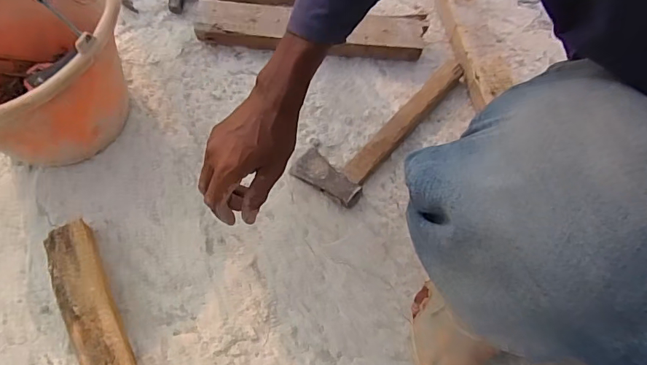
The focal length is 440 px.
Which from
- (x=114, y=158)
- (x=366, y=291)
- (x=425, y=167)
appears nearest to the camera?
(x=425, y=167)

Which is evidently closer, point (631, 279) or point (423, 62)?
point (631, 279)

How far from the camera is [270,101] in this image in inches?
17.57

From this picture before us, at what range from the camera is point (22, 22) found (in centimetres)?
63.8

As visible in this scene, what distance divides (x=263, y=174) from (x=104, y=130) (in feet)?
0.952

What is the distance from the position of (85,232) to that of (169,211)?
0.347 ft

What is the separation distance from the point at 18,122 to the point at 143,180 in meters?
0.179

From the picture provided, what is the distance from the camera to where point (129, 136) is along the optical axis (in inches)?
26.00

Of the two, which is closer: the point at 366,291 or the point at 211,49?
the point at 366,291

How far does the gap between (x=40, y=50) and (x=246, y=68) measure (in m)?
0.312

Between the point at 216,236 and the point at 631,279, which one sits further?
the point at 216,236

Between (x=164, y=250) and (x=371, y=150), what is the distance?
320mm

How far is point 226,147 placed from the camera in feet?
1.462

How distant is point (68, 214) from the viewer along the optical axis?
23.99 inches

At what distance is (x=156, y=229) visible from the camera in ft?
1.993

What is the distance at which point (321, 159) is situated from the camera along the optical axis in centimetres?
64.4

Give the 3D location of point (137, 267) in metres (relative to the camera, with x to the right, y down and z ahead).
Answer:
(-0.248, 0.113, 0.589)

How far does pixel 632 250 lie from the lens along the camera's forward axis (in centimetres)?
15.3

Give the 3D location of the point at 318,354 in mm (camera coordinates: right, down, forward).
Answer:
(-7, 212, 544)

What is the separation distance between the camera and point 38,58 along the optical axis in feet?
2.233

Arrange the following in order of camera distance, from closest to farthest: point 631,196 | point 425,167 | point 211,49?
point 631,196
point 425,167
point 211,49

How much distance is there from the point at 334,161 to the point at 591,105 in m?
0.489

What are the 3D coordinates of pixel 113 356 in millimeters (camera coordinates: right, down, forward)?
(-239, 197, 501)
